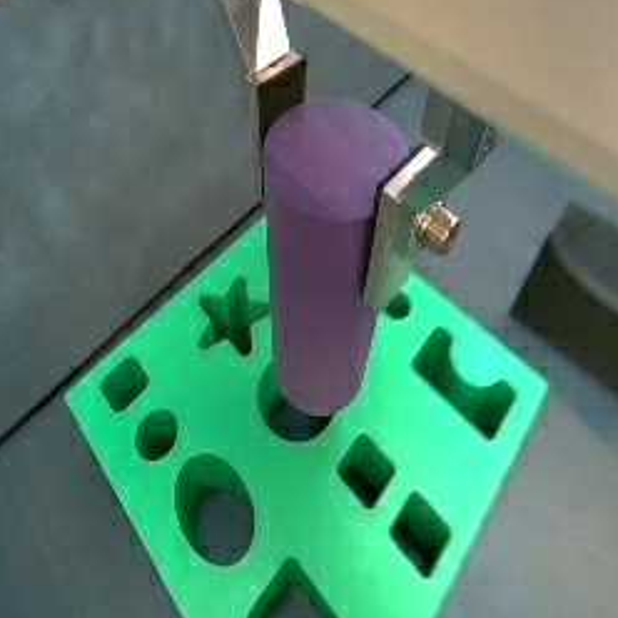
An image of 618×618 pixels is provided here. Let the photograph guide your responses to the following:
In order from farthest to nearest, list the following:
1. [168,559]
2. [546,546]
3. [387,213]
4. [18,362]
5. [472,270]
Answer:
1. [472,270]
2. [18,362]
3. [546,546]
4. [168,559]
5. [387,213]

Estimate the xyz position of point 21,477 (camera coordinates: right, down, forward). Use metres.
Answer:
(-0.211, 0.092, 0.279)

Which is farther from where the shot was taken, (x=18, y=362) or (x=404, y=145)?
(x=18, y=362)

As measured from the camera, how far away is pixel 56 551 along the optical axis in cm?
25.5

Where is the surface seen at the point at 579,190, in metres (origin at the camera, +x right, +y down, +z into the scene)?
(0.300, -0.099, 0.435)

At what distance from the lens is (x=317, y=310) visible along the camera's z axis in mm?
140

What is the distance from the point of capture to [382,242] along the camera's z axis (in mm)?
115

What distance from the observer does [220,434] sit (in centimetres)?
24.3

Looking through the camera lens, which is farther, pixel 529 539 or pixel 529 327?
pixel 529 327

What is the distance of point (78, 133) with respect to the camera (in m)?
0.32

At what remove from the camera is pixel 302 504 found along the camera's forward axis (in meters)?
0.22

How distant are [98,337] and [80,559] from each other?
0.13 metres

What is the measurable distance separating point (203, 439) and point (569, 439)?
271 mm

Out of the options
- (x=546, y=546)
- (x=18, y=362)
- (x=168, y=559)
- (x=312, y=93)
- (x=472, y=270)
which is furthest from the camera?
(x=312, y=93)

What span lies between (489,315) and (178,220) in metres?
0.29

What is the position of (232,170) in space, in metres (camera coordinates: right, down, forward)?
(-0.077, -0.106, 0.396)

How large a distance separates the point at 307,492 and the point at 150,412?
109mm

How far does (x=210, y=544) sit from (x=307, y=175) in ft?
0.70

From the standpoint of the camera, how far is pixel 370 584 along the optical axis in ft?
0.67

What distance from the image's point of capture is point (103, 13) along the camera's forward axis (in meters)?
0.32

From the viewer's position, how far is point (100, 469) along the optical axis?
11.08 inches

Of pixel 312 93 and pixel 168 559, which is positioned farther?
pixel 312 93

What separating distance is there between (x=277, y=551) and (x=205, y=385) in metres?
0.09
